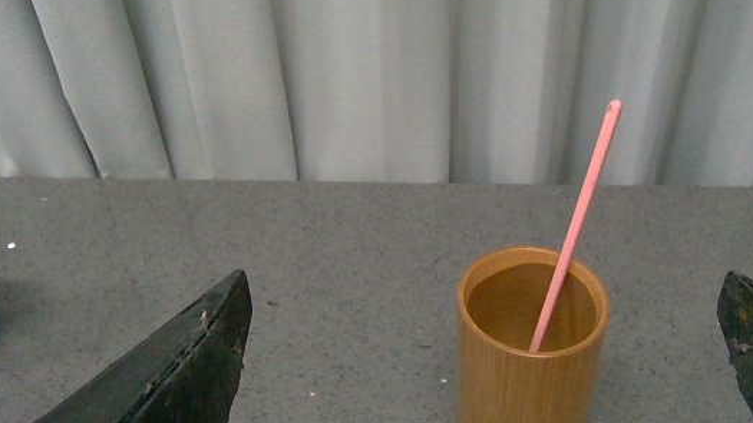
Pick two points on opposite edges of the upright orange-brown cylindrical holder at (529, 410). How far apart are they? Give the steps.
Real size ~ 7.2 cm
Opposite edges: (459, 370), (595, 370)
Size in the image = 595 - 459 = 136 px
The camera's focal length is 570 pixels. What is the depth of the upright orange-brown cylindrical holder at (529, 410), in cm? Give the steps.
Depth = focal length * real size / size in the image = 570 * 7.2 / 136 = 30.2 cm
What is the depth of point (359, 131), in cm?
61.0
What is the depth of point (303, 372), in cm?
41.9
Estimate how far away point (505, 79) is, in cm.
59.3
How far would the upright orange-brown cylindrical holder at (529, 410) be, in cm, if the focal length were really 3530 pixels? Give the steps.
Depth = focal length * real size / size in the image = 3530 * 7.2 / 136 = 186.9 cm
